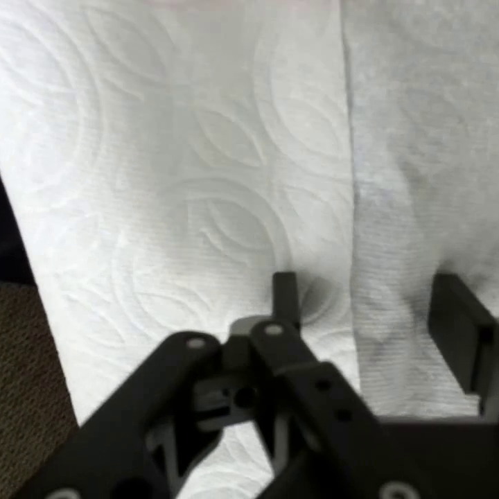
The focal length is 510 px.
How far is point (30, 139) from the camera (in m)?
0.14
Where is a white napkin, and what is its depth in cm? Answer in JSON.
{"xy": [162, 104], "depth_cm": 13.8}
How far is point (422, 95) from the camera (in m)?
0.15
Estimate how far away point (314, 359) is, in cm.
11.3
